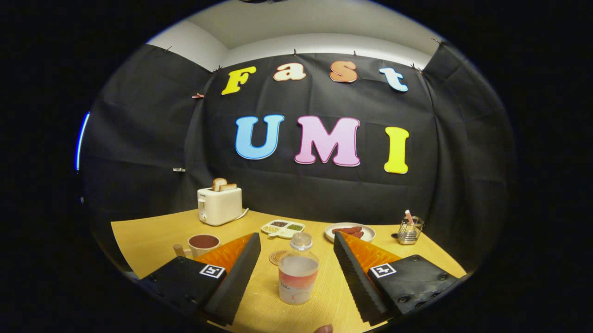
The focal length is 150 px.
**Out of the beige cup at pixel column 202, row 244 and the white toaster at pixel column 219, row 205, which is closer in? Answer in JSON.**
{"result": "beige cup"}

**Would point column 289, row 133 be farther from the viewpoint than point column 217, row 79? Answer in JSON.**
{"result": false}

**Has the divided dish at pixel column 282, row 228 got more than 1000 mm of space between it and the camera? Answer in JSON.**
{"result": false}

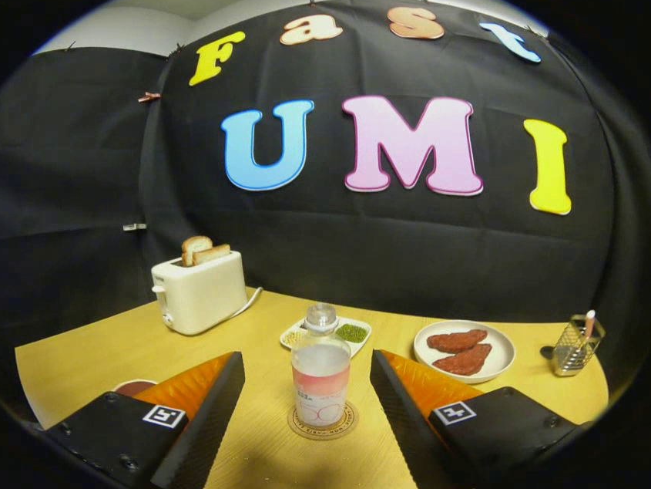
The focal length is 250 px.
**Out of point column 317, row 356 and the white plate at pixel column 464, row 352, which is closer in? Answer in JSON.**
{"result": "point column 317, row 356"}

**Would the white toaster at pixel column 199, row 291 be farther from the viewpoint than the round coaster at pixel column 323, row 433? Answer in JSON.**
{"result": true}

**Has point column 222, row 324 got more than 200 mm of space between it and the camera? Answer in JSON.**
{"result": true}

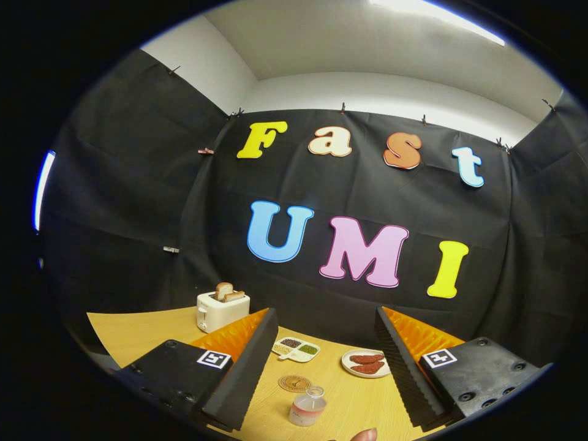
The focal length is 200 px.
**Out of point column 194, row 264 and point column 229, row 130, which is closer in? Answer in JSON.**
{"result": "point column 194, row 264"}

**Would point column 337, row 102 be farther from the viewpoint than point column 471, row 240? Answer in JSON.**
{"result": true}

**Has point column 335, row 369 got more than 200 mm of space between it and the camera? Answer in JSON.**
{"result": true}

